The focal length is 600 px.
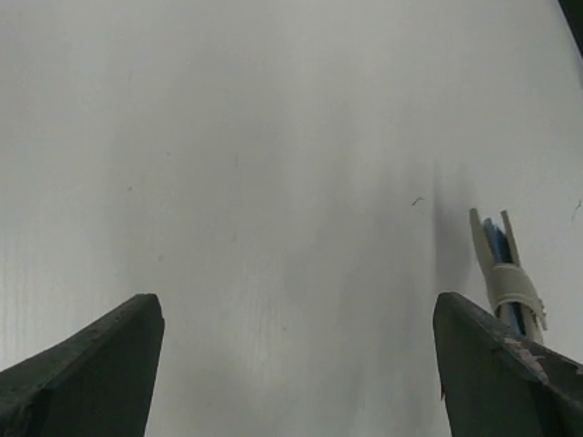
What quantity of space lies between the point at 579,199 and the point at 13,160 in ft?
1.239

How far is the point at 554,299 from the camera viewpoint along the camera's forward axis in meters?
0.423

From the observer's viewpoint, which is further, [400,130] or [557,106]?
[557,106]

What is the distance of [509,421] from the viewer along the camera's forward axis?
93 millimetres

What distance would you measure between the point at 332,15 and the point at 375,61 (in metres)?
0.039

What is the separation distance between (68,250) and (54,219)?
17 mm

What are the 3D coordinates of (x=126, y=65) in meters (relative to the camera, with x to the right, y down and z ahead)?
(-0.090, -0.083, 0.327)

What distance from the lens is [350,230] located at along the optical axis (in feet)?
1.213

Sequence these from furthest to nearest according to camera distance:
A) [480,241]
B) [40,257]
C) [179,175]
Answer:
[480,241], [179,175], [40,257]

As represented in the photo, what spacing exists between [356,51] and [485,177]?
12.4 centimetres

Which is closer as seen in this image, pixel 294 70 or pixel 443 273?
pixel 294 70

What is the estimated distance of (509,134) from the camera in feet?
1.361

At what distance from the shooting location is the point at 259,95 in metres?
0.353

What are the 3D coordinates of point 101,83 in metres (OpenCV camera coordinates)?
(-0.102, -0.072, 0.322)

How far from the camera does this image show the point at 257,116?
352 millimetres

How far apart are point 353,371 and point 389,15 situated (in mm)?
227

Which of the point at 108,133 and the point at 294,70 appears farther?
the point at 294,70

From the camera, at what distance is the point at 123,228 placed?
323 millimetres

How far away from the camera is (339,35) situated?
0.372m

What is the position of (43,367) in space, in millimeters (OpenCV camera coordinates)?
(-40, 24, 96)

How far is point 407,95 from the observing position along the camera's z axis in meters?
0.387

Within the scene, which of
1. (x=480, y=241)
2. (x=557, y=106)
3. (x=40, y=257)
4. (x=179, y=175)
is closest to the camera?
(x=40, y=257)
